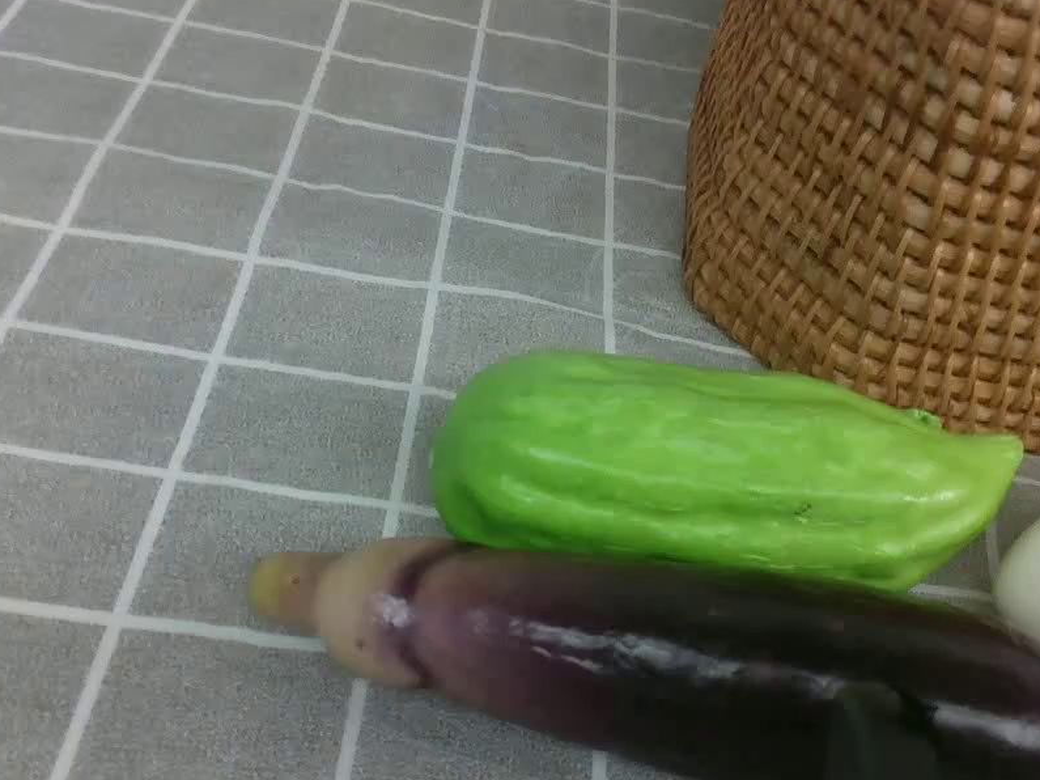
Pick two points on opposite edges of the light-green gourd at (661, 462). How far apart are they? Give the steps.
Physical size ≈ 12.0 cm
Edges: (436, 438), (1002, 499)
Apparent size = √((1002 − 436)² + (499 − 438)²) = 569 px
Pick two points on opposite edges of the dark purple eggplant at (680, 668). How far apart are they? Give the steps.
Physical size ≈ 3.6 cm
Edges: (665, 769), (696, 570)
Apparent size = √((696 − 665)² + (769 − 570)²) = 201 px
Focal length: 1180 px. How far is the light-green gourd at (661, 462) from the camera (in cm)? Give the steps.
Distance = focal length × physical size / apparent size = 1180 × 12.0 / 569 = 24.9 cm
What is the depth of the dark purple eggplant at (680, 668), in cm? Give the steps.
Distance = focal length × physical size / apparent size = 1180 × 3.6 / 201 = 21.1 cm
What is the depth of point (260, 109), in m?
0.379
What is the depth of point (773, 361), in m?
0.332
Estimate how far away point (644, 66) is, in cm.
45.0
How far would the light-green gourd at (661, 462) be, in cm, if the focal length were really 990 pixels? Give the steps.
Distance = focal length × physical size / apparent size = 990 × 12.0 / 569 = 20.9 cm
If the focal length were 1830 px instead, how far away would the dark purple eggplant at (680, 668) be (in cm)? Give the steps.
Distance = focal length × physical size / apparent size = 1830 × 3.6 / 201 = 32.8 cm
